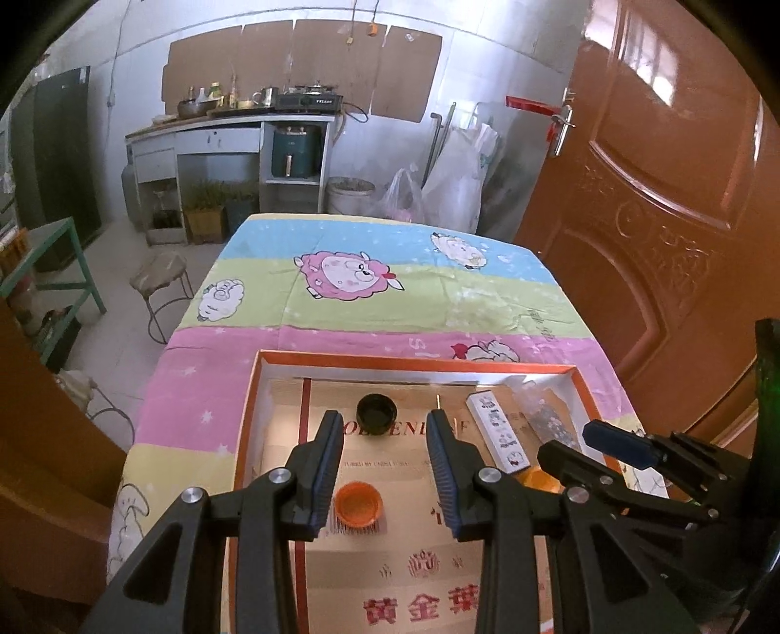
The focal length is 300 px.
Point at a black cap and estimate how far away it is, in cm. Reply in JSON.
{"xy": [376, 410], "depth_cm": 22.1}
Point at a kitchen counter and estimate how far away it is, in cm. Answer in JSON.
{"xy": [229, 127], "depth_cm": 101.2}
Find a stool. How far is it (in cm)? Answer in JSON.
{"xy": [158, 273], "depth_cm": 84.4}
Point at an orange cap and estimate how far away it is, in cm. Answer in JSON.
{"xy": [358, 503], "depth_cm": 16.7}
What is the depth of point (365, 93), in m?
1.331
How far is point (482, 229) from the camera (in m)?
1.407
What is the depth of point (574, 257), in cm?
67.9
